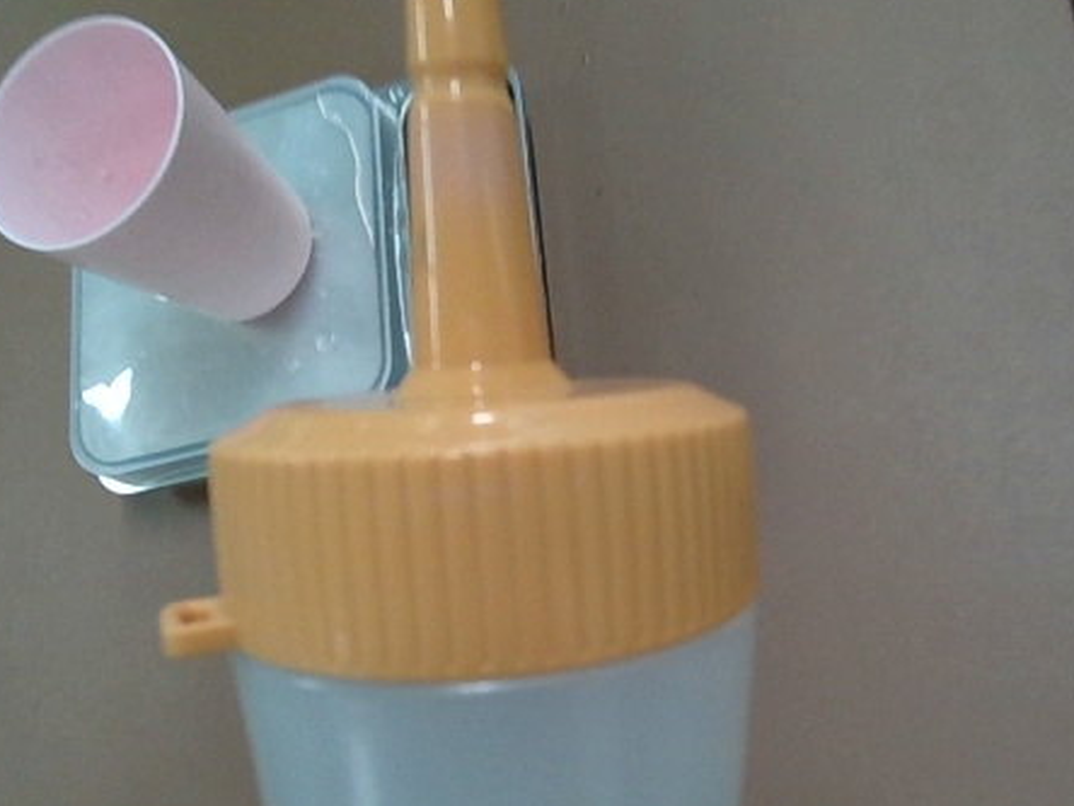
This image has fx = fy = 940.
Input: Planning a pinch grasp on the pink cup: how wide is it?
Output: I'd put it at 0.07 m.
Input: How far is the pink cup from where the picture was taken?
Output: Looks like 0.32 m.
